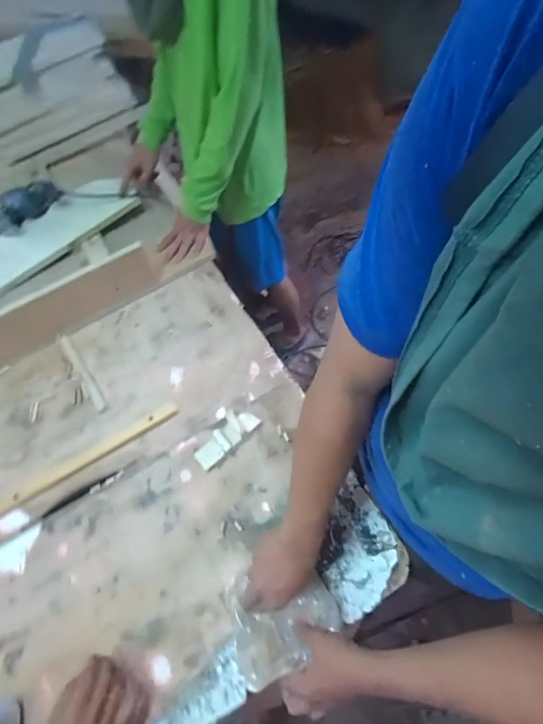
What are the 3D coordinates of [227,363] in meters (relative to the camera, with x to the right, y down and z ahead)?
(-0.090, 0.003, 0.769)

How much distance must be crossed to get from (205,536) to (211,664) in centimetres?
17.1

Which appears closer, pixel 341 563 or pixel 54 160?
pixel 341 563

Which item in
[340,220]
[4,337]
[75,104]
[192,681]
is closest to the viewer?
[192,681]

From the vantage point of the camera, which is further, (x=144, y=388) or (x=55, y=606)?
(x=144, y=388)

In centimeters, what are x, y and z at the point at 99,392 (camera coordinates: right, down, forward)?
(-34.5, 6.1, 75.1)

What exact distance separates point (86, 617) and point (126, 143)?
1233 millimetres

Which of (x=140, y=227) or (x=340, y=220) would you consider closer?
(x=140, y=227)

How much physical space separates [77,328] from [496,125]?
0.83 m

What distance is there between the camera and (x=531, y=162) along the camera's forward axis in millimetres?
165

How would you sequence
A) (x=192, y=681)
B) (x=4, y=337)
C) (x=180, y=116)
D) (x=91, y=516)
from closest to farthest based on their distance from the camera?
1. (x=192, y=681)
2. (x=91, y=516)
3. (x=4, y=337)
4. (x=180, y=116)

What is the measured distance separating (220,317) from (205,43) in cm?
56.9

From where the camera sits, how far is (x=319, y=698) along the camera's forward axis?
460 millimetres

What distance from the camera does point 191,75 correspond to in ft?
2.75

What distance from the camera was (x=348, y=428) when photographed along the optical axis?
0.41 meters

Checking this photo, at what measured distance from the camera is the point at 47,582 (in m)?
0.61

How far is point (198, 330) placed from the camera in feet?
2.66

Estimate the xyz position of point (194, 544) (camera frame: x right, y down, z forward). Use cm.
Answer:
(-12.6, 30.1, 61.7)

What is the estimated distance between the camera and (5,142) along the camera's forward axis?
1.02 meters

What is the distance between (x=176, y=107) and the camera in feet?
2.93

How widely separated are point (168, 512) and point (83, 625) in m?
0.19

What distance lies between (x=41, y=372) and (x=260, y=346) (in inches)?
17.99

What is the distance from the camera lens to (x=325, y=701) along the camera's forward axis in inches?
18.02
